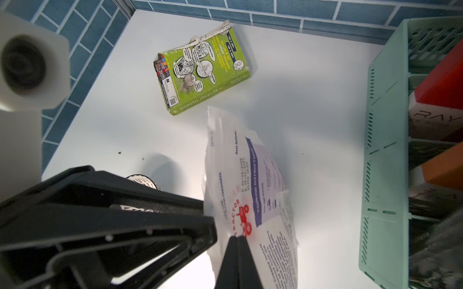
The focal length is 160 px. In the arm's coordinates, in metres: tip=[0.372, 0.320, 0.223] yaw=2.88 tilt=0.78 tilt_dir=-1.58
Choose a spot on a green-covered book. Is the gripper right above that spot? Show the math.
Green-covered book: at (202, 72)
Where the gripper would land: (262, 215)
Offset right in the picture: about -0.111 m
Offset up in the picture: about 0.266 m
Picture right, in the arm's axes = (cos(yaw), sin(yaw)) = (cos(2.88), sin(2.88)) = (-0.966, 0.259)
Picture up, in the arm's axes = (-sin(yaw), cos(yaw)) = (-0.259, -0.966)
Move = offset right * picture right + offset up * picture up = -0.111 * (-0.966, 0.259) + 0.266 * (-0.259, -0.966) = (0.038, -0.286) m
Goal = tip + move = (0.372, 0.320) + (0.038, -0.286) = (0.410, 0.034) m
Length of the move = sqrt(0.038^2 + (-0.286)^2) = 0.289 m
Lined up (within 0.02 m)? 0.289 >= 0.02, so no
